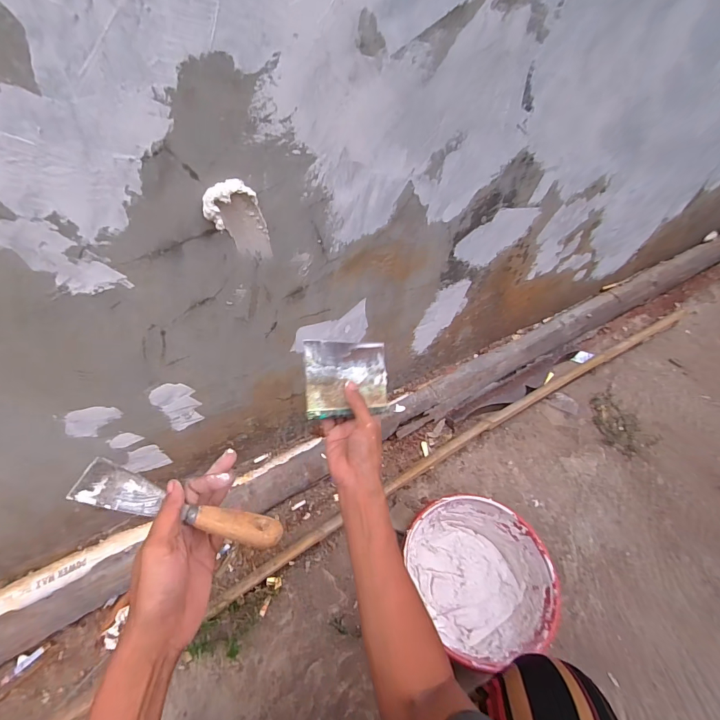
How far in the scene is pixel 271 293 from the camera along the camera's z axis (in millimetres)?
498

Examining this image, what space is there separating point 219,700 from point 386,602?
405 mm

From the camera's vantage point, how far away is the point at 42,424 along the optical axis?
44.4 cm

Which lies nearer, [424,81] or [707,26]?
[424,81]

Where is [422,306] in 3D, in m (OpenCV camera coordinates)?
(0.110, -0.093, 0.712)

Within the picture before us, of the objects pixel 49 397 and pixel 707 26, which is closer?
pixel 49 397

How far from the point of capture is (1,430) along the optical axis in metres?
0.42

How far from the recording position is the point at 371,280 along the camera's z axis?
1.936 feet

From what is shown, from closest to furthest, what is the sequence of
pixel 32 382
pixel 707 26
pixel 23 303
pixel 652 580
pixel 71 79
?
pixel 71 79 < pixel 23 303 < pixel 32 382 < pixel 707 26 < pixel 652 580

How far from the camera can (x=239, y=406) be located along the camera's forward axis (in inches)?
24.05

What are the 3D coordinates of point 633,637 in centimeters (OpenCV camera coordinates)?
(48.7, 49.8, 69.2)

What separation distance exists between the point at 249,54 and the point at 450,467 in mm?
766

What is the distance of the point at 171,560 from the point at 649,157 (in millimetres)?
1048

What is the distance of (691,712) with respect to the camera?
2.067 feet

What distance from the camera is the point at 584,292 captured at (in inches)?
45.96

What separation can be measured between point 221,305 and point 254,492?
1.266 ft

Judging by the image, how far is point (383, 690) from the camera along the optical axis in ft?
1.19

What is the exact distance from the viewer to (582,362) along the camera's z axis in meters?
1.07

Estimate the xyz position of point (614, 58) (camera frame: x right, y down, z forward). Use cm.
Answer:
(33.8, -39.9, 56.0)

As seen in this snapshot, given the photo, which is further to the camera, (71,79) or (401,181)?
(401,181)

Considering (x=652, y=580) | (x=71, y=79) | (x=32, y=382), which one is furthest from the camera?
(x=652, y=580)

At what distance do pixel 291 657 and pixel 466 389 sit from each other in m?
0.64

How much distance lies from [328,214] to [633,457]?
2.981ft
